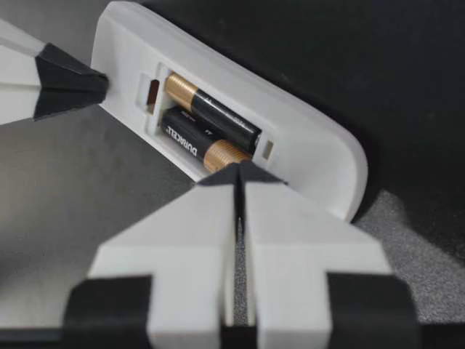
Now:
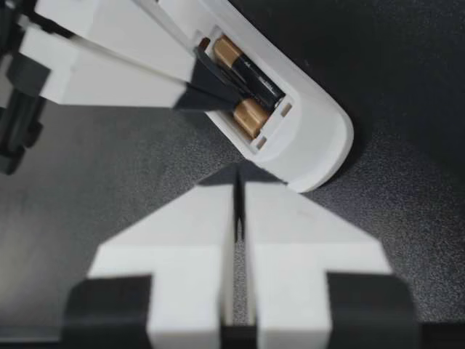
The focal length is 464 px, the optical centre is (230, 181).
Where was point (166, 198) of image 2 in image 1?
hidden
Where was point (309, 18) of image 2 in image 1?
[270, 20]
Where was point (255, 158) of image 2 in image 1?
hidden
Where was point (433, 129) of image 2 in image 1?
out of view
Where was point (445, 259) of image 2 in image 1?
out of view
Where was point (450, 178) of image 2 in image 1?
out of view
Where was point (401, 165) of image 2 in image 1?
[440, 184]
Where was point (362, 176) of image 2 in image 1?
[392, 207]
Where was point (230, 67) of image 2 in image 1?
[190, 108]
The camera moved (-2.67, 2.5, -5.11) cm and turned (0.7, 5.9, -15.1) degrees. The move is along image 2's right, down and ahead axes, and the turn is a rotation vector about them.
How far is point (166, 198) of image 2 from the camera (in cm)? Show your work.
Same point in image 1: hidden, so can't triangulate
Estimated depth: about 29.4 cm
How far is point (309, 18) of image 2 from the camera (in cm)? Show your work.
Same point in image 1: (270, 20)
Lens distortion: small
Without the rotation = (270, 20) rotated by (-0.7, -5.9, 15.1) degrees = (262, 37)
Shift in x = 262 - 309 = -47 px
Pixels from centre = 262 - 230 = 32 px
Depth = (focal length * move right - pixels from centre * move ahead) / shift = (464 * (-2.67) - 32 * (-5.11)) / (-47) = (-1238.88 - (-163.52)) / (-47) = -1075.36 / (-47) = 22.9 cm
